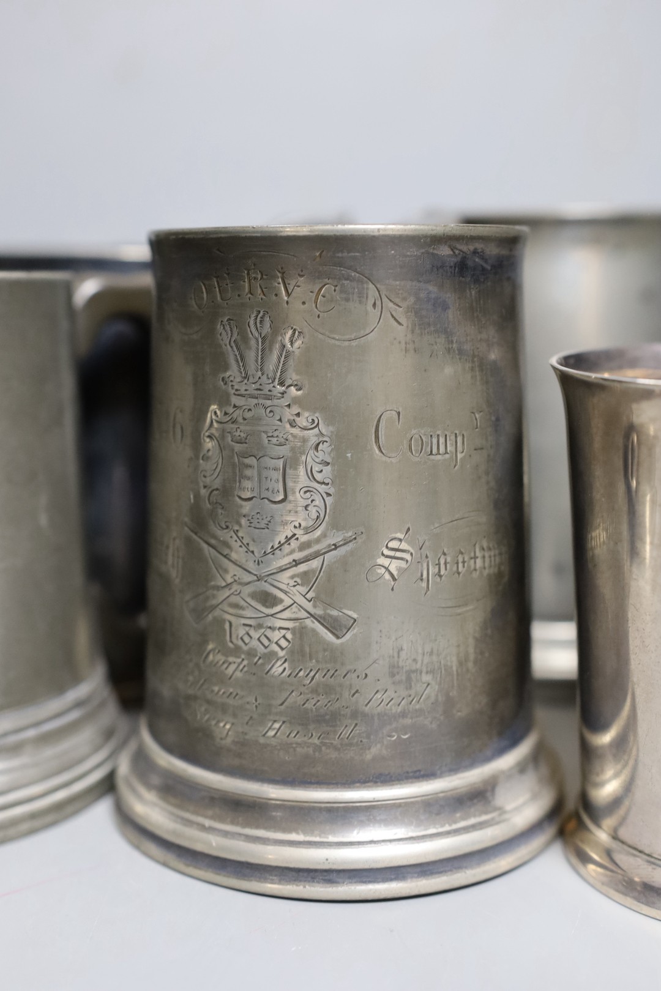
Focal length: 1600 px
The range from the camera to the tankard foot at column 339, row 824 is 12 inches.
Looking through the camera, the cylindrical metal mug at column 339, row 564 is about 12 inches away.
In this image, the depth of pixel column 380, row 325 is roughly 11 inches.
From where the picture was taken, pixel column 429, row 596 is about 12 inches away.
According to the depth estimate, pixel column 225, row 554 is 12 inches from the camera.
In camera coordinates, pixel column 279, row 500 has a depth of 12 inches.
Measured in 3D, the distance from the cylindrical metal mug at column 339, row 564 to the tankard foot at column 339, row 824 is 2 inches.
